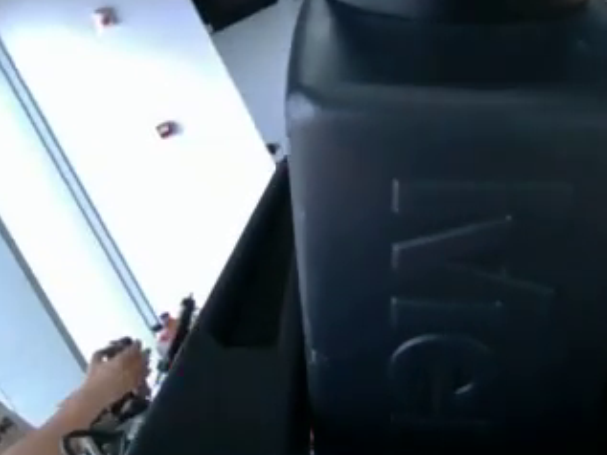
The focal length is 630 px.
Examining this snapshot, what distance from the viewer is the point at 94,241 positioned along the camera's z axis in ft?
11.365

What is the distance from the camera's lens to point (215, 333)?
3.27 inches

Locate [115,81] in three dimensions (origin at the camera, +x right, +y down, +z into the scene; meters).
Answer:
(-0.965, -0.764, 3.366)

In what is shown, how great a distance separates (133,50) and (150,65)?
11.3 cm

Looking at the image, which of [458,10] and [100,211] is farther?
[100,211]

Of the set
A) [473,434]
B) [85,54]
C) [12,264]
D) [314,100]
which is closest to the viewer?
[314,100]

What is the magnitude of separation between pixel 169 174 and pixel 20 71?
0.883 m

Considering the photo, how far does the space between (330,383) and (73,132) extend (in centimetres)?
354.6

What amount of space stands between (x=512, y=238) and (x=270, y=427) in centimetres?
3.4

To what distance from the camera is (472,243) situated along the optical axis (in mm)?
60

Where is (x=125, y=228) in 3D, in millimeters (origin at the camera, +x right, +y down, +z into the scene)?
(-942, 1, 3524)

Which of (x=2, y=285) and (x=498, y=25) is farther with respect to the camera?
(x=2, y=285)

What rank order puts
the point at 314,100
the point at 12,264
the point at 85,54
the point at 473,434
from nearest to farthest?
the point at 314,100, the point at 473,434, the point at 12,264, the point at 85,54

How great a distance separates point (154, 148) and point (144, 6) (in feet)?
2.423

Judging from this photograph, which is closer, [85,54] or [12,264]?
[12,264]

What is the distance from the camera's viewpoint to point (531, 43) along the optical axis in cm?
5.7

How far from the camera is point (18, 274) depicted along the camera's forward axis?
243.1 centimetres

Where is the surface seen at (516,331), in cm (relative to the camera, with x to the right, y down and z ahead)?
(2.3, 1.1, 6.5)

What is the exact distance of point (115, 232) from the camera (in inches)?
138.65

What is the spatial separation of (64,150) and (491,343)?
3572 mm

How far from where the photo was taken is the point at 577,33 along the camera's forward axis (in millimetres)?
59

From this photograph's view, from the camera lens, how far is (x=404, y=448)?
3.05 inches

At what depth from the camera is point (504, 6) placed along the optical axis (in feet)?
0.194
